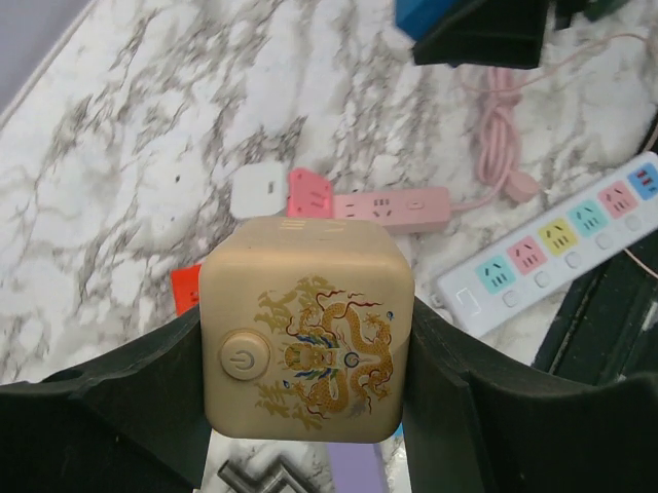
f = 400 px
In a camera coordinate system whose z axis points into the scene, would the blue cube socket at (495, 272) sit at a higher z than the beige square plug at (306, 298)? Yes
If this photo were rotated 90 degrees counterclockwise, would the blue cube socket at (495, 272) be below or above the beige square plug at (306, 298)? Above
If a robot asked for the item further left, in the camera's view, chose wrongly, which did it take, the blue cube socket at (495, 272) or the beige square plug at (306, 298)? The blue cube socket
